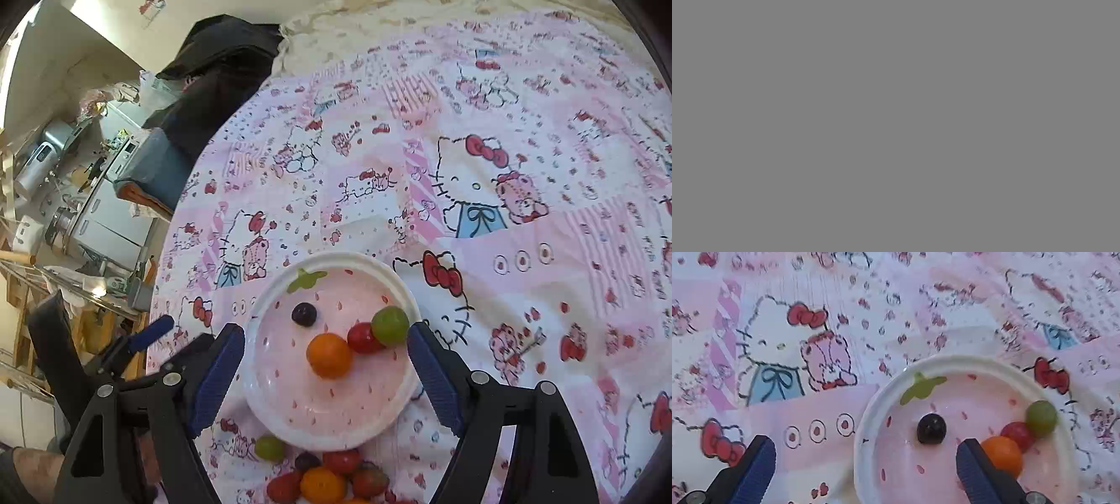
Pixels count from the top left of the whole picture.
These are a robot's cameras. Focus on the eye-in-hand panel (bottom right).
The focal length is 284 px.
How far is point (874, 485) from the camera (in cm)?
19.2
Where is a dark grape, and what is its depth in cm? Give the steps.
Position in the image: (931, 429)
Endpoints: (931, 412), (931, 445)
Size in the image = 445 - 412 = 33 px
Physical size: about 2.7 cm
Distance from the camera = focal length * physical size / size in the image = 284 * 2.7 / 33 = 23.2 cm
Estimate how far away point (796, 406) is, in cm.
23.1
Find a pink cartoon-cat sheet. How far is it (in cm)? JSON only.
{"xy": [780, 347], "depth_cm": 26.1}
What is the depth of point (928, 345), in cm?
27.4
